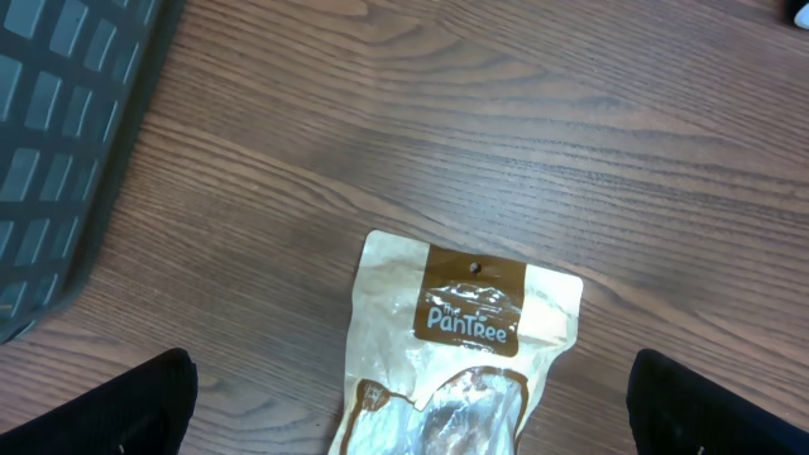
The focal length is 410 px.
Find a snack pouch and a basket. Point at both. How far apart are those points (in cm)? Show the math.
Snack pouch: pixel (467, 315), depth ≈ 26.8 cm
Basket: pixel (51, 139), depth ≈ 20.0 cm
Gap across the image ≈ 23.7 cm
Depth gap = 26.8 − 20.0 = 6.8 cm
Total distance = √(gap across the image² + depth gap²) = √(23.7² + 6.8²) = 24.7 cm
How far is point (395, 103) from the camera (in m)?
0.286
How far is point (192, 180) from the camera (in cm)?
28.7
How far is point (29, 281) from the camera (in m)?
0.220
